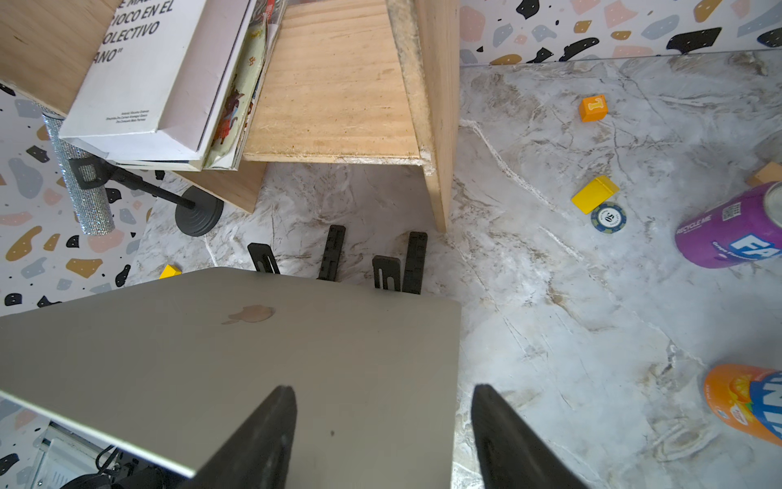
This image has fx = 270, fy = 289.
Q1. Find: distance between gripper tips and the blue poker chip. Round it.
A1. The gap is 43 cm.

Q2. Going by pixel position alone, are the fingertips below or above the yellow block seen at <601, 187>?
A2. The fingertips appear below the yellow block seen at <601, 187> in the image.

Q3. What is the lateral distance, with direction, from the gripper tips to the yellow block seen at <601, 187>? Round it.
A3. Best guess: 29 cm right.

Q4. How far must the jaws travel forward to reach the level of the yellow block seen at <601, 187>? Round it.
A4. About 31 cm along the axis.

